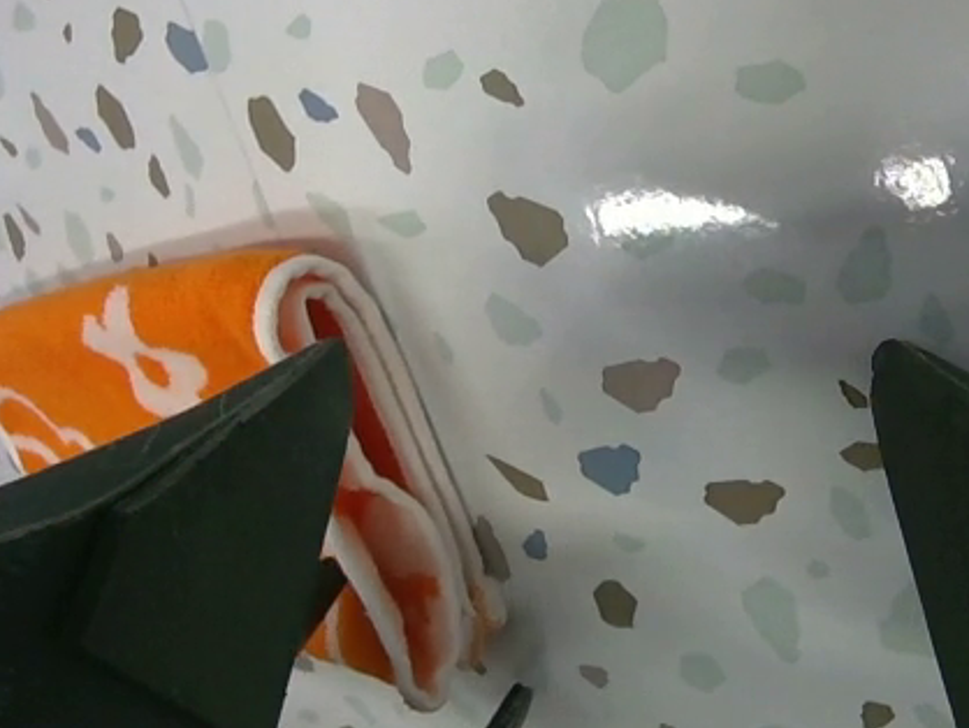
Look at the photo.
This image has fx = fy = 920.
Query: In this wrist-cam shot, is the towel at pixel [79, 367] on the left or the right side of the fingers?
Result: Confirmed: left.
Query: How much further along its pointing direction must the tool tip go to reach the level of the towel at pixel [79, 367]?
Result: 0.076 m along the approach axis.
